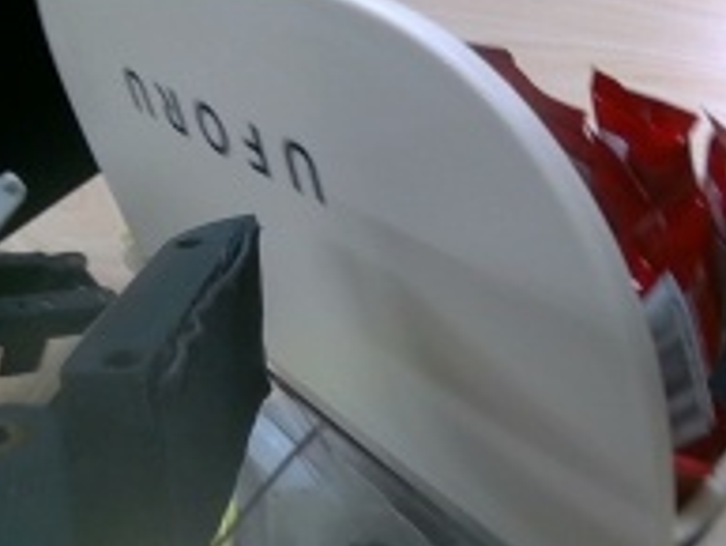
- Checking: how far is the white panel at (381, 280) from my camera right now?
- 9.5cm.
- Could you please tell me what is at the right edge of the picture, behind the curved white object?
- Shiny red packaging
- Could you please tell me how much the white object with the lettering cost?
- I can't tell its price from the photo.
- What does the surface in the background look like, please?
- A pale, wood-look surface
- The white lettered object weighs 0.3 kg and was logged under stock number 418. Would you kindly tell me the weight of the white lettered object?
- 0.3 kg
